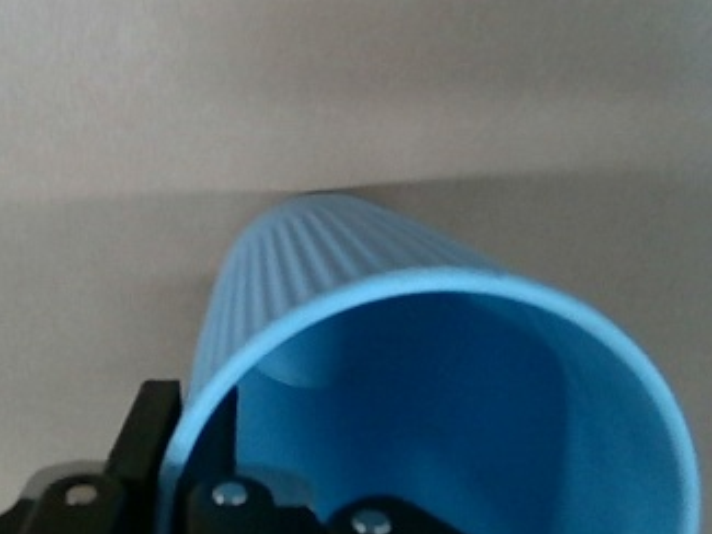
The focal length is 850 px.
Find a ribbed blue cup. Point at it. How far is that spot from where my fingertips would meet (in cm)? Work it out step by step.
Where the fingertips would meet: pixel (181, 465), depth ≈ 16.4 cm
Ribbed blue cup: pixel (410, 370), depth ≈ 20.5 cm
Forward = object depth − fingertip depth = 20.5 − 16.4 = 4.1 cm
Right of the fingertips ≈ 5.3 cm
Down from the fingertips ≈ -0.8 cm
Straight-line distance = √(forward² + right² + down²) = √(4.1² + 5.3² + (-0.8)²) = 6.7 cm
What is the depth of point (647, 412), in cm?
12.6
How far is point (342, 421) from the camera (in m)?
0.204
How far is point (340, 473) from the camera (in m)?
0.183
